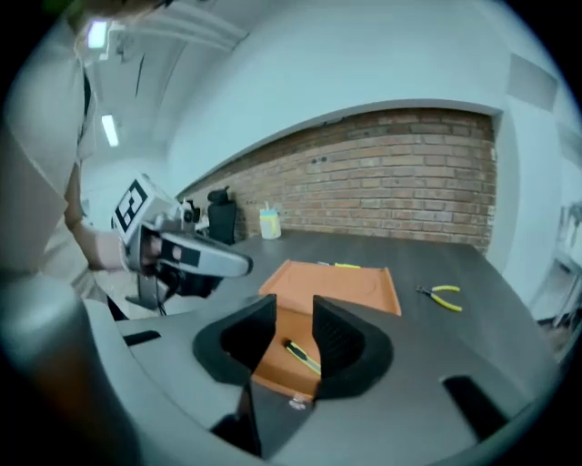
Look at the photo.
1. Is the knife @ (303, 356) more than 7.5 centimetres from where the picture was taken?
yes
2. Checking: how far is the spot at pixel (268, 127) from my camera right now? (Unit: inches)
I'd estimate 33.3 inches.
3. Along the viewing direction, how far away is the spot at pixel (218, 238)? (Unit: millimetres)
I'd estimate 1453 millimetres.
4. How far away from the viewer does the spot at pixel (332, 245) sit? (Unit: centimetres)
Roughly 61.3 centimetres from the viewpoint.
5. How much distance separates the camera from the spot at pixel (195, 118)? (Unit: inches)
The depth is 56.2 inches.
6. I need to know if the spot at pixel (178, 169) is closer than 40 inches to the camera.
no
